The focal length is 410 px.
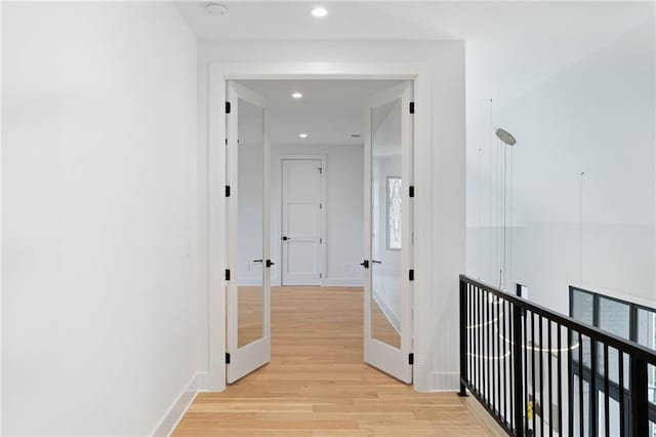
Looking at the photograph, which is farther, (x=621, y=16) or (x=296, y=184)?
(x=296, y=184)

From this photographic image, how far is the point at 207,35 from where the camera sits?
9.77ft

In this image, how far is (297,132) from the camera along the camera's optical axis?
668 centimetres

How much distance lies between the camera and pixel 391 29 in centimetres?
288

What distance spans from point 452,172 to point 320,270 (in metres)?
5.15

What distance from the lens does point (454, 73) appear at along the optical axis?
121 inches

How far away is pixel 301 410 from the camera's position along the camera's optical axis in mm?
2779

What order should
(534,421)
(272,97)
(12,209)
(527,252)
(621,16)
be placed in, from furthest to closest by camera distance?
(527,252) → (272,97) → (621,16) → (534,421) → (12,209)

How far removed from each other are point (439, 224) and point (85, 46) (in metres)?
2.40

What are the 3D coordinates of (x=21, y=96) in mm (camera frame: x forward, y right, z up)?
(1204, -892, 353)

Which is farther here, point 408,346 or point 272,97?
point 272,97

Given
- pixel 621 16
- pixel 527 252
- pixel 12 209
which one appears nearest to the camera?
pixel 12 209

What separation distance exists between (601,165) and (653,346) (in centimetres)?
295

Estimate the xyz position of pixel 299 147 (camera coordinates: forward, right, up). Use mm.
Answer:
(7898, -537, 1358)

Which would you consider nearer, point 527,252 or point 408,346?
point 408,346

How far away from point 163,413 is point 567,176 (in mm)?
5352

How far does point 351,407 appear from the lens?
283 cm

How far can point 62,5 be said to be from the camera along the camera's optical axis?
1399 millimetres

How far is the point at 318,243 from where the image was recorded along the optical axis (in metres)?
7.95

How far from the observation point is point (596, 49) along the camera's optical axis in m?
3.22

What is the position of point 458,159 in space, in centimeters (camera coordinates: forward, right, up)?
(306, 96, 44)

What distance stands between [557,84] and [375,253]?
2422 mm

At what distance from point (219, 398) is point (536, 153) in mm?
4926
